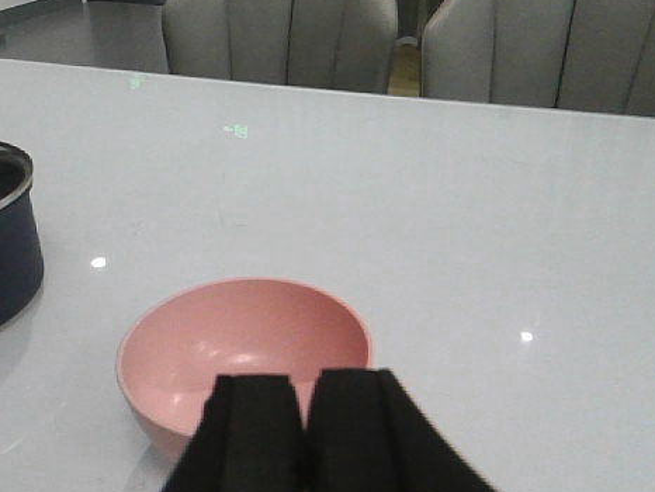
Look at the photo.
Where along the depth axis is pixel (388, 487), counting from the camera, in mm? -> 92
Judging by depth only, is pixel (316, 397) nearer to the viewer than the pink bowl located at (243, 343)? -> Yes.
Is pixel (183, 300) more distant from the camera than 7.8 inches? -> Yes.
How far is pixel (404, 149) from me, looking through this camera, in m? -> 0.760
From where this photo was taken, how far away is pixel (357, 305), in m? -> 0.506
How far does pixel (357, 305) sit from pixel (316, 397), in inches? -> 15.5
